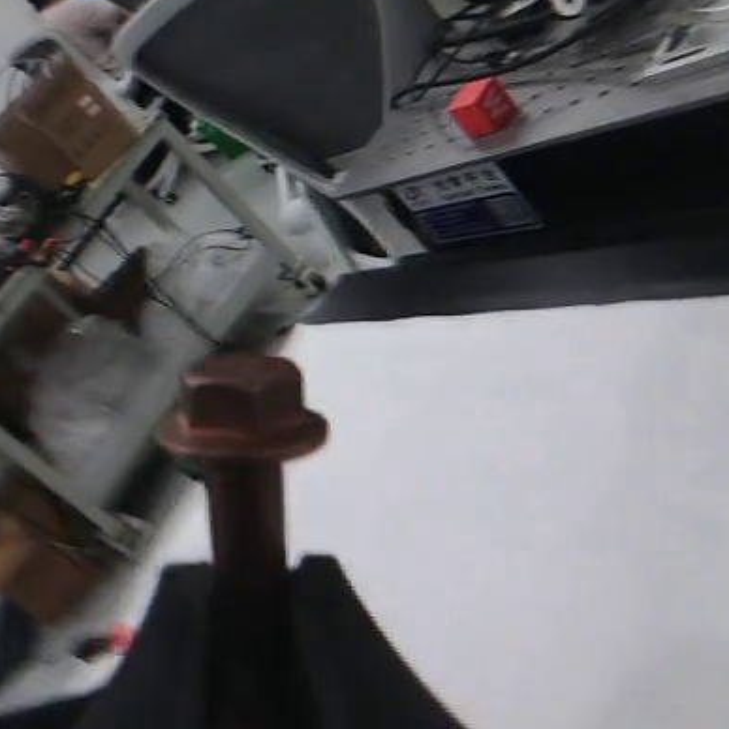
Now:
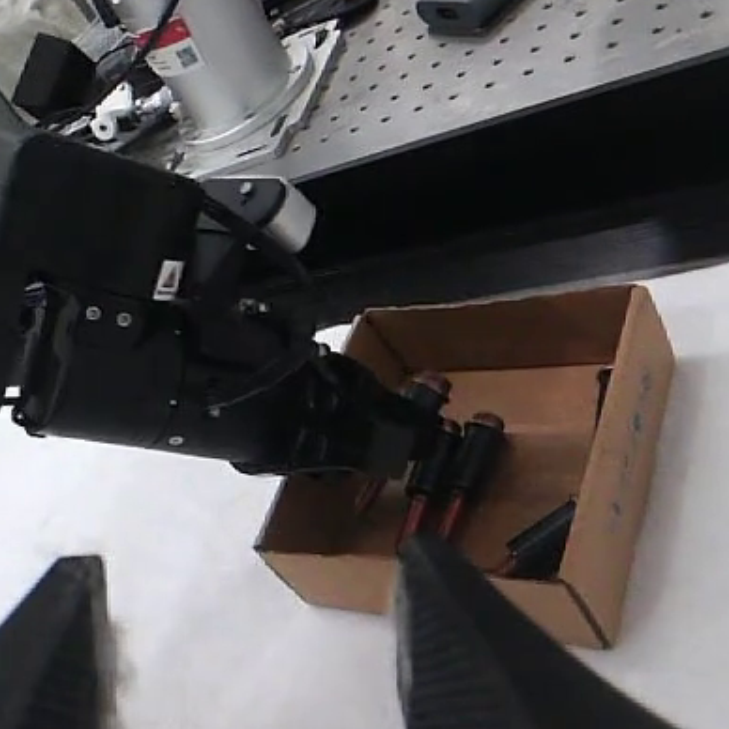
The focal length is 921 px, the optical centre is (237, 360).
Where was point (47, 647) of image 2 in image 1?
on the gripper
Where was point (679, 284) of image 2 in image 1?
out of view
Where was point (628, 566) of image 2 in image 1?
out of view
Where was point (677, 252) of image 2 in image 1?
out of view
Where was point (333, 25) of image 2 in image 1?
out of view
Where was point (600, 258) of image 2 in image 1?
out of view
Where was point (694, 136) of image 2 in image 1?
out of view
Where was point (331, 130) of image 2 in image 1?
out of view
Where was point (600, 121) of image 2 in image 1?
out of view
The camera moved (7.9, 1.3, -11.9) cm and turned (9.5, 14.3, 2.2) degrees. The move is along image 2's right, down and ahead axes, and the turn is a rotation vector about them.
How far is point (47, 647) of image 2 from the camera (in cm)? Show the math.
Same point in image 1: it moves with the camera, so can't triangulate
Estimated depth ≈ 10.0 cm
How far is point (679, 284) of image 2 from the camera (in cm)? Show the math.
Same point in image 1: out of view, so can't triangulate
Estimated depth ≈ 49.0 cm
